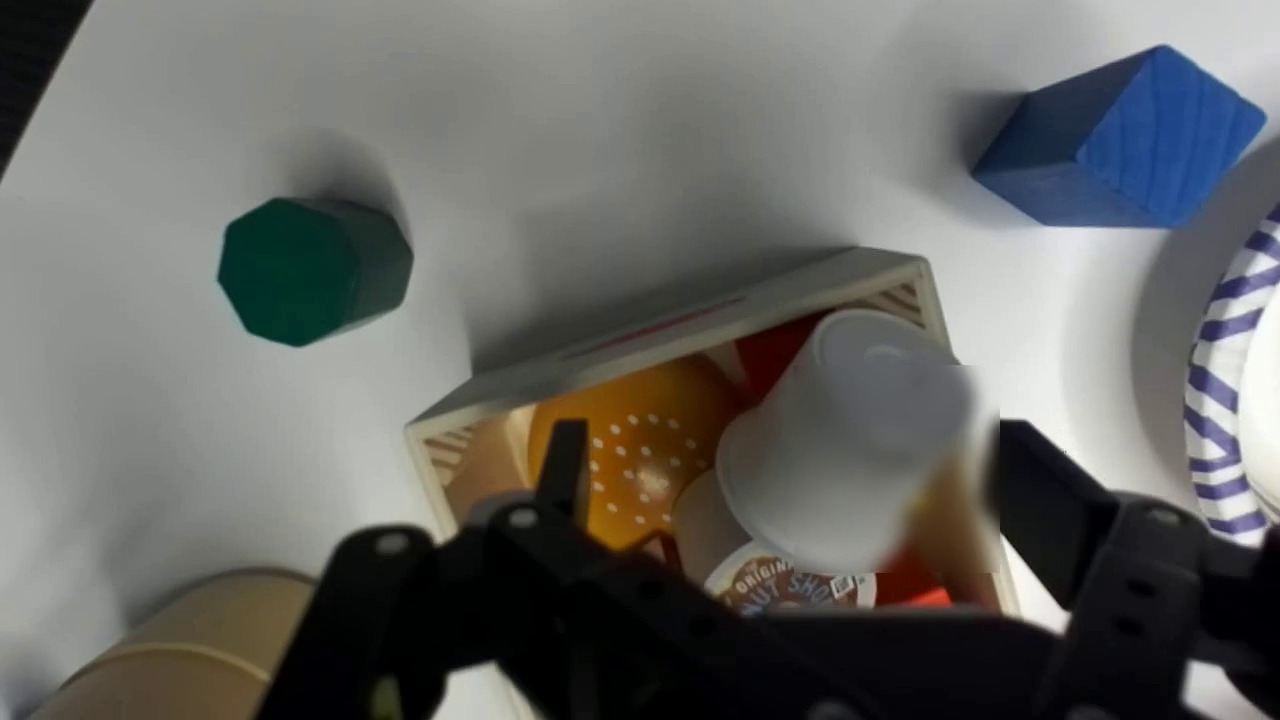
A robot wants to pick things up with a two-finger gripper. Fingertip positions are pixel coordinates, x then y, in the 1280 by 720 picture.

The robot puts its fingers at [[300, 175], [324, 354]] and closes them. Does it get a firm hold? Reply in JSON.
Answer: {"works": true}

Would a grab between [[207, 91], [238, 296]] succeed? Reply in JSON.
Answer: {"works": false, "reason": "slips"}

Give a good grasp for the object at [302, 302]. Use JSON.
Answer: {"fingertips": [[314, 165], [361, 361]]}

